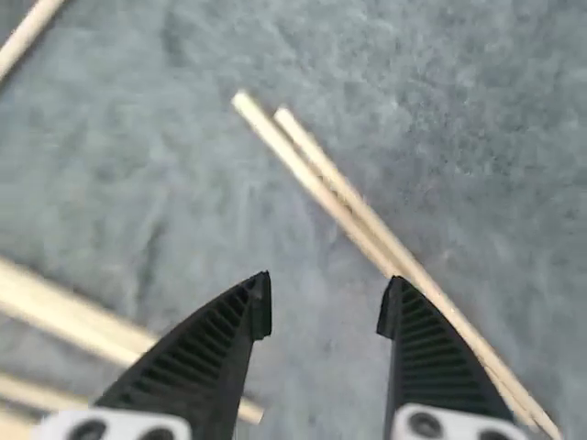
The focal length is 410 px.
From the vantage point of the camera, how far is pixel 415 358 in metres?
0.094

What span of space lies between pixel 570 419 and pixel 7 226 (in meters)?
0.263

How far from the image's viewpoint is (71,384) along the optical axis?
0.183 meters

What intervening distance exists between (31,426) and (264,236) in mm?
135

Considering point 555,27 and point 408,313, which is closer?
point 408,313

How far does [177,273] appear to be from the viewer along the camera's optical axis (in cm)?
17.9

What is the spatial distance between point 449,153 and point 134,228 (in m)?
0.138

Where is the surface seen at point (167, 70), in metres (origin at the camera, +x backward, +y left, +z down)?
(-0.175, 0.058, -0.063)

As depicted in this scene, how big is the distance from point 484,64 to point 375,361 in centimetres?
13.5

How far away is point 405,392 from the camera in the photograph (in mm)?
84

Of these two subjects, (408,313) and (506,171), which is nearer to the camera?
(408,313)

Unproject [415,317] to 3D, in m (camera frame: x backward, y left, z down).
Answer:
(-0.109, -0.029, 0.026)

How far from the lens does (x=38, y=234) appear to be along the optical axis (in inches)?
6.93

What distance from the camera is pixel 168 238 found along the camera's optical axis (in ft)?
0.582

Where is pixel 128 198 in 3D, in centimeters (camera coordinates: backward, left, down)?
(-17.6, 7.4, -0.9)

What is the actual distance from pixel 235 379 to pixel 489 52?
160 millimetres

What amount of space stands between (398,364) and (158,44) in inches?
6.20

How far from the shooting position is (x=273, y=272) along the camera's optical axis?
179 millimetres

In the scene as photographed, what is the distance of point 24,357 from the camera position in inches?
7.13

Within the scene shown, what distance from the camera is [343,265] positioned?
0.178 meters

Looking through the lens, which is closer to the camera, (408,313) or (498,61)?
(408,313)
